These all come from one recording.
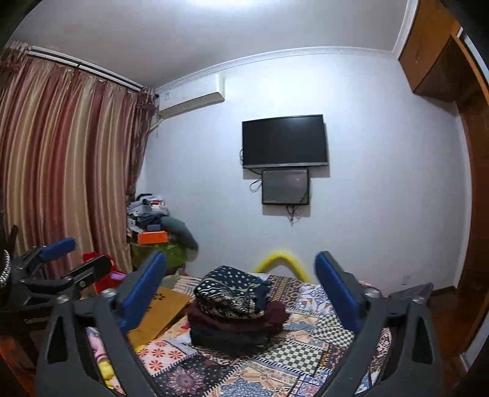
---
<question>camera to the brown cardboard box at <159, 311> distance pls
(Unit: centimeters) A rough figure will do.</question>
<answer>75</answer>
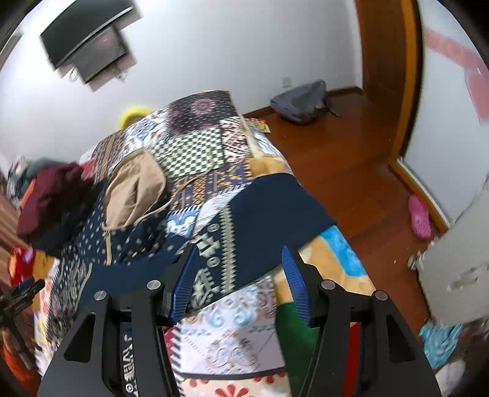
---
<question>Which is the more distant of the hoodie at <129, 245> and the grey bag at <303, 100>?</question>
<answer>grey bag</answer>
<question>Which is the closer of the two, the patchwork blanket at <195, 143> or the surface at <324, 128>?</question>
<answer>patchwork blanket at <195, 143></answer>
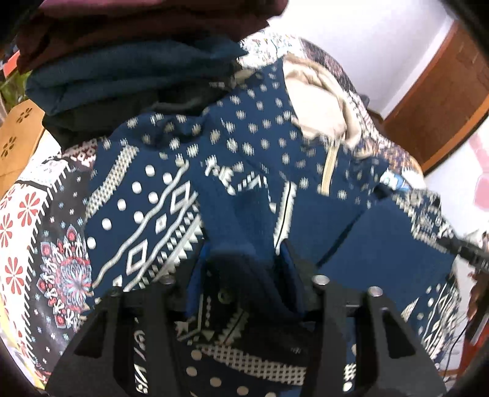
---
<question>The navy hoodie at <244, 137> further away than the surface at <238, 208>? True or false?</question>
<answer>true</answer>
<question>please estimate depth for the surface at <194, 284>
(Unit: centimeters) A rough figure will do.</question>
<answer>8</answer>
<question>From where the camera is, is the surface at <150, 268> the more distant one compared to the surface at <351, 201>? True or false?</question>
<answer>false</answer>
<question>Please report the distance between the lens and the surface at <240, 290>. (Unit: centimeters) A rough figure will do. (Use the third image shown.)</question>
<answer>10</answer>
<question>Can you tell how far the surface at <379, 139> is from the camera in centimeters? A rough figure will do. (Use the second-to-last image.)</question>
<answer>100</answer>
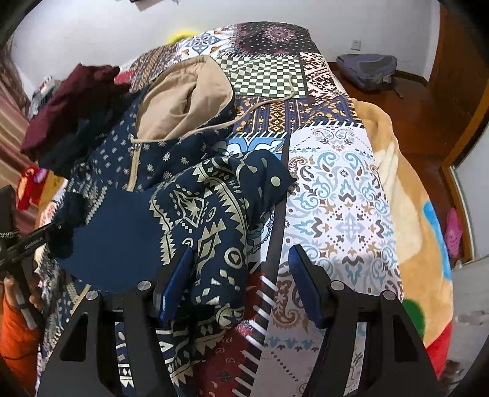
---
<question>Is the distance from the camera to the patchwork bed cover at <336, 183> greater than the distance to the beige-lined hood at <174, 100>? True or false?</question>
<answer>false</answer>
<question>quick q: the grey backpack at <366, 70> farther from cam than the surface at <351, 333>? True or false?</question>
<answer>true</answer>
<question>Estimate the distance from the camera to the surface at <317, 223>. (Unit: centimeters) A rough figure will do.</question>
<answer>13</answer>
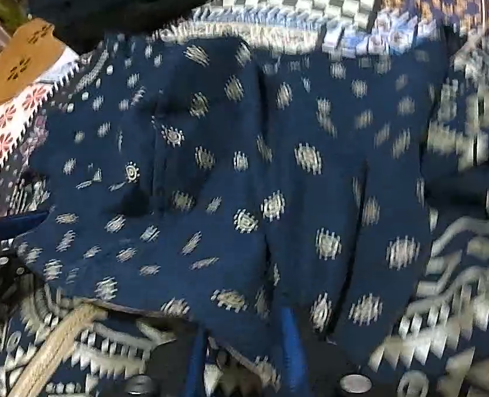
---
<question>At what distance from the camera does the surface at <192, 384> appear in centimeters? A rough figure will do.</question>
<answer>8</answer>
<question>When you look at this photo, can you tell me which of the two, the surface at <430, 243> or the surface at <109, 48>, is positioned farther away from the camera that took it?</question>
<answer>surface at <109, 48></answer>
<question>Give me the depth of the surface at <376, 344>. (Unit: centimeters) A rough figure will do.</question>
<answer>12</answer>
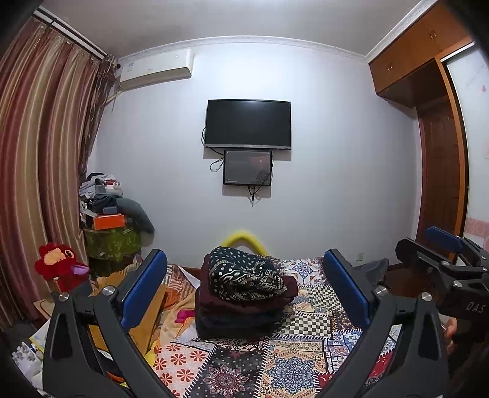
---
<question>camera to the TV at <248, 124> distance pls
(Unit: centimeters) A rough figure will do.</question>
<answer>149</answer>
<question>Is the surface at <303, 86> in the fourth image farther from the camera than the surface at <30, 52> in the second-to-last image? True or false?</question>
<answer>false</answer>
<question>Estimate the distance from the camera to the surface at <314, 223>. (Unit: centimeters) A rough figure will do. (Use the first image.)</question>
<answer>146</answer>
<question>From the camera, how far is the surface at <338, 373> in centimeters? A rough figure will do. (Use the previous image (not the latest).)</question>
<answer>8</answer>
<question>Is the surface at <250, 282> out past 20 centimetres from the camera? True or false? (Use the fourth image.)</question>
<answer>false</answer>
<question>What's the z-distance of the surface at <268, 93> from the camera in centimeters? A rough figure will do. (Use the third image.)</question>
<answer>21</answer>
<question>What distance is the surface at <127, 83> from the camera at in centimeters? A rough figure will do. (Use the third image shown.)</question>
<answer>13</answer>
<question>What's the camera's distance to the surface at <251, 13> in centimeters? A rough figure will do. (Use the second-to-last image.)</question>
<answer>32</answer>
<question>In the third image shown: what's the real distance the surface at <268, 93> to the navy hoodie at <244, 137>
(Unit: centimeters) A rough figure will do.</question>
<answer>9</answer>
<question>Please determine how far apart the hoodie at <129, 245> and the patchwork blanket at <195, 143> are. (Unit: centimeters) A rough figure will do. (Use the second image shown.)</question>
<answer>36</answer>
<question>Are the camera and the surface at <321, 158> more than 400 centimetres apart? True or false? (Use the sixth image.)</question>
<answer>false</answer>
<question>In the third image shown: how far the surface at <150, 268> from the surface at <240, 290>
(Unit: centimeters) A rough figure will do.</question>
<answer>7</answer>
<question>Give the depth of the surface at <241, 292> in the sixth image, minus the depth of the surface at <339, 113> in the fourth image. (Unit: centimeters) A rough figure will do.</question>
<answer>19</answer>
